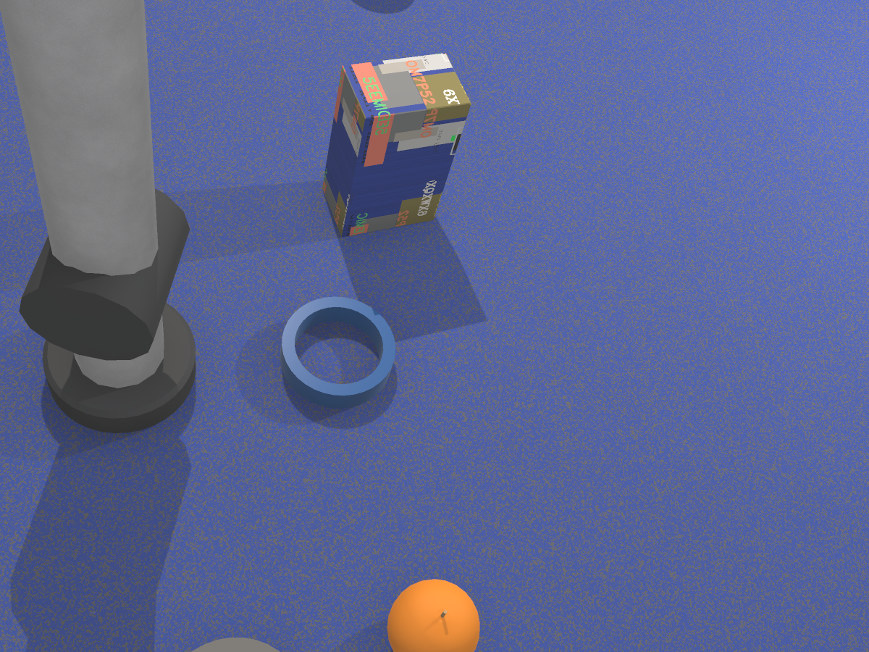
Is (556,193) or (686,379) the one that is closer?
(686,379)

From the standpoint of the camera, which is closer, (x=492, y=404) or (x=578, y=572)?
(x=578, y=572)

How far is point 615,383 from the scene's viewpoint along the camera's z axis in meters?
0.896

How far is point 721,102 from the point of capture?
1128 mm

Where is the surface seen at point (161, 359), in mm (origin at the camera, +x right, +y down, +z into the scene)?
(-218, 27, 777)

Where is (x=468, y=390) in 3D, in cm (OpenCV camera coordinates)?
(3.0, 5.7, 86.1)

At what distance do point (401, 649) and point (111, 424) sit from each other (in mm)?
283

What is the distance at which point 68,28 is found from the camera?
0.456 metres

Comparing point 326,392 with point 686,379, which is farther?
point 686,379

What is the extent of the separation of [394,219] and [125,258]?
347mm

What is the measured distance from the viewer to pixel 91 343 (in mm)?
674

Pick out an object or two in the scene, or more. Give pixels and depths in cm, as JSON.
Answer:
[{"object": "box", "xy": [392, 142], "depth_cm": 82.4}]

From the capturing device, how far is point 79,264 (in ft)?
2.034

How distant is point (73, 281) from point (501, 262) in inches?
17.25

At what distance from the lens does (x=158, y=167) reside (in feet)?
3.017

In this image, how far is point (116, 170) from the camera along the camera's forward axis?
551 millimetres

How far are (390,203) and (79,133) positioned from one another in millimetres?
412

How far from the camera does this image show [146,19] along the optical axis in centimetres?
101.6
